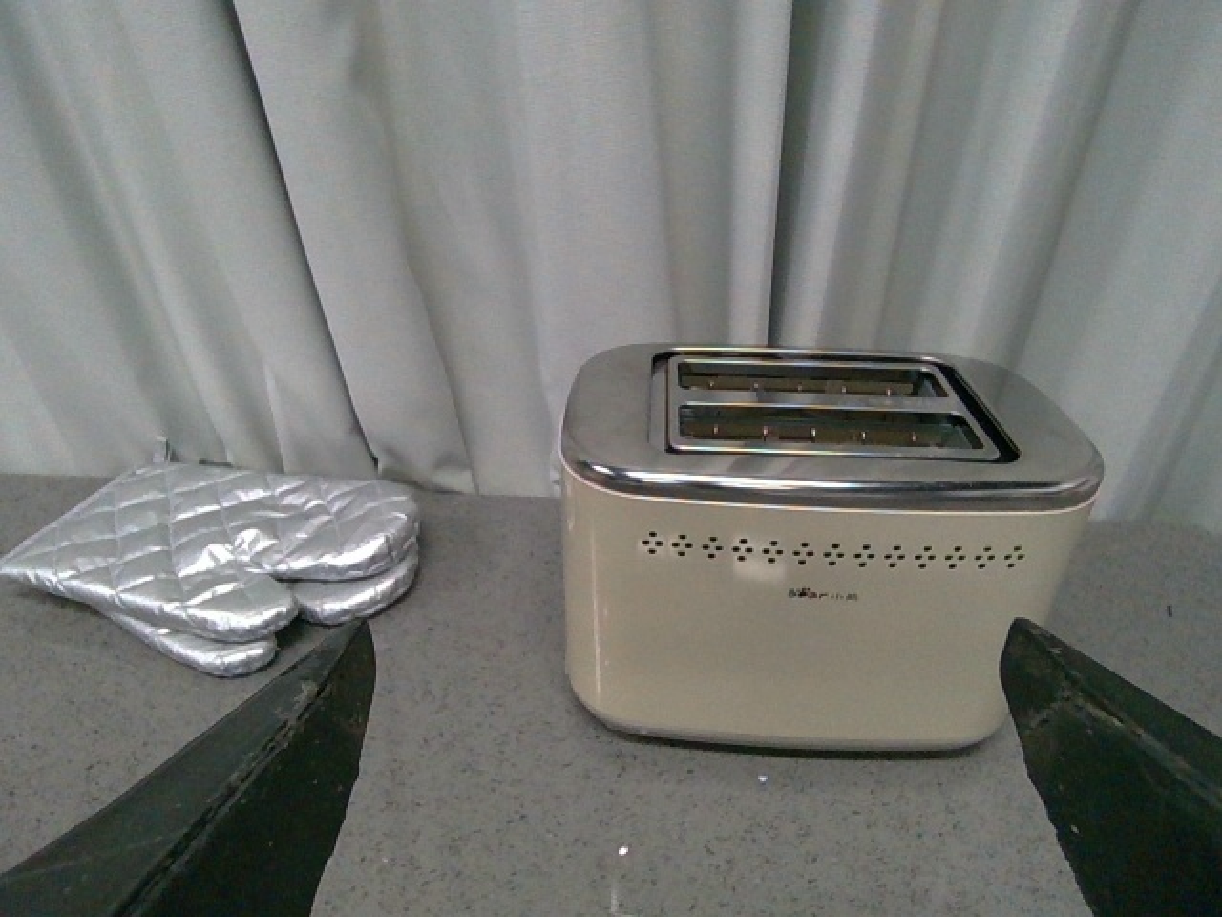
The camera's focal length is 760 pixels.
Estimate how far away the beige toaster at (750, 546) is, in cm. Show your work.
True size: about 23.1 cm
Endpoints: (563, 539), (1067, 559)
Apparent size = sqrt((1067 - 563)^2 + (559 - 539)^2) = 504 px
Distance from the camera = focal length * true size / apparent size = 760 * 23.1 / 504 = 34.8 cm
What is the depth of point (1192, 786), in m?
0.071
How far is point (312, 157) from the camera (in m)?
0.483
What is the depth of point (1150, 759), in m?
0.075
